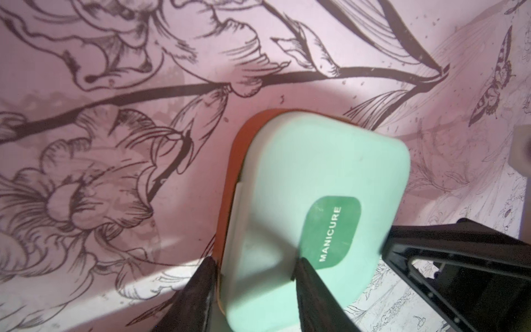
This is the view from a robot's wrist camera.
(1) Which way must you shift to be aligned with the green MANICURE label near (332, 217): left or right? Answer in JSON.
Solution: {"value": "right"}
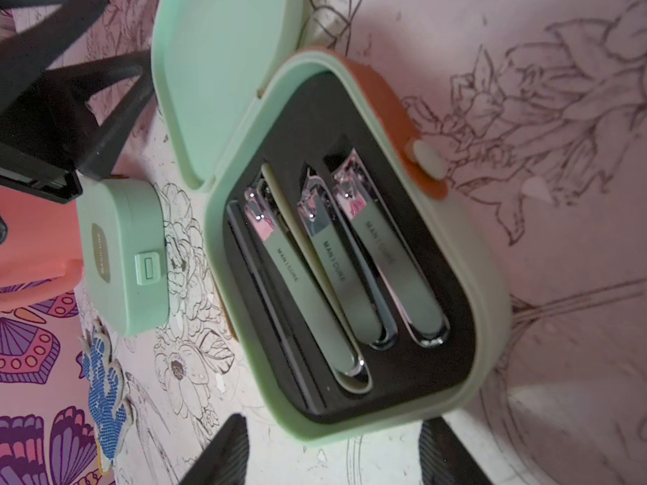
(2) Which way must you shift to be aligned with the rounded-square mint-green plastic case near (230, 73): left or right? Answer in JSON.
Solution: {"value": "left"}
